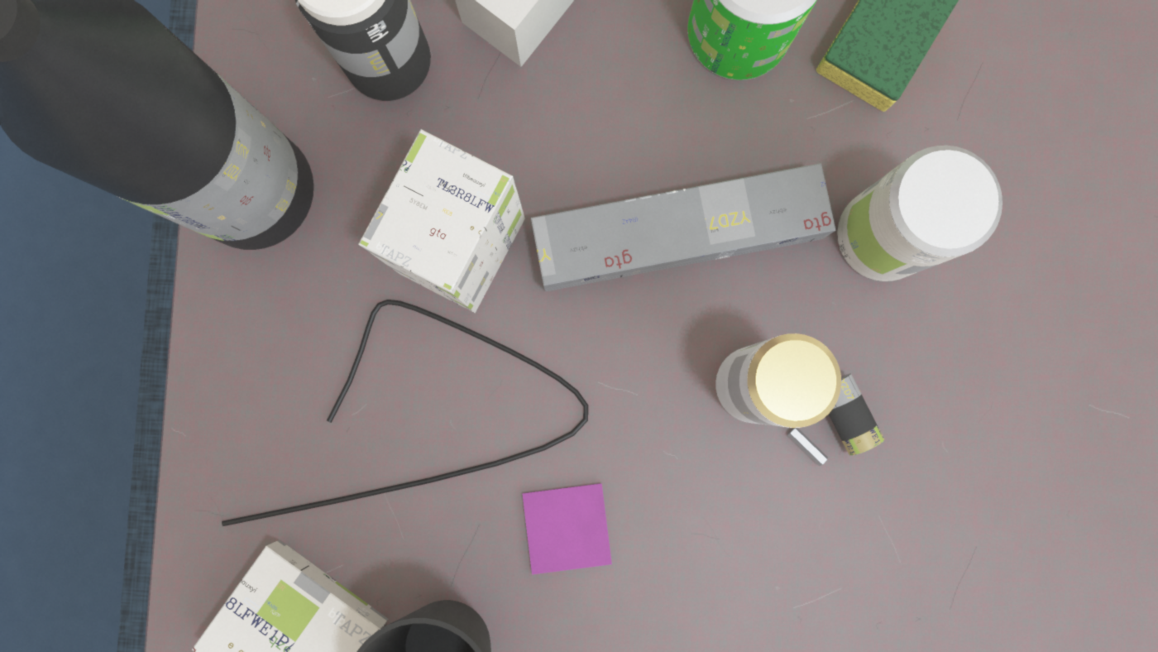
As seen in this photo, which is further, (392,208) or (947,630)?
(947,630)

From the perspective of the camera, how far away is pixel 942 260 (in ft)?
1.88

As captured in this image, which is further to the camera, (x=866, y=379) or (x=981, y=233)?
(x=866, y=379)

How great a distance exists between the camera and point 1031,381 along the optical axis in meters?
0.67

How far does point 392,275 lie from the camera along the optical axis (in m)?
0.68

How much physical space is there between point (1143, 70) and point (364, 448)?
2.021 feet

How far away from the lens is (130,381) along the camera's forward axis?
1287 mm

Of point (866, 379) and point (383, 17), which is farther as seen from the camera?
point (866, 379)

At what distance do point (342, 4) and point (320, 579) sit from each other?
14.44 inches

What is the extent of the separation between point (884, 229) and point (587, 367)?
21.9 cm

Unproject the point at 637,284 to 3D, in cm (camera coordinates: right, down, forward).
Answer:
(4.1, -2.9, 67.5)

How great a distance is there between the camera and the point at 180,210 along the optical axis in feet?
1.77

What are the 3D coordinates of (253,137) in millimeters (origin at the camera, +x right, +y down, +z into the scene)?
(-188, -109, 554)

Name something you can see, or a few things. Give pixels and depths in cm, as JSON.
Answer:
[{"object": "tile", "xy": [567, 529], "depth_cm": 65.7}, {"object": "battery", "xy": [854, 419], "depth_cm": 64.2}]

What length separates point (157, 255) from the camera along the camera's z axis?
1328 millimetres

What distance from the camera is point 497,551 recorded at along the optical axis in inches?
25.99

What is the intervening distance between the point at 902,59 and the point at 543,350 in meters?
0.32

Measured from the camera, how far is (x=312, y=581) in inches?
24.78
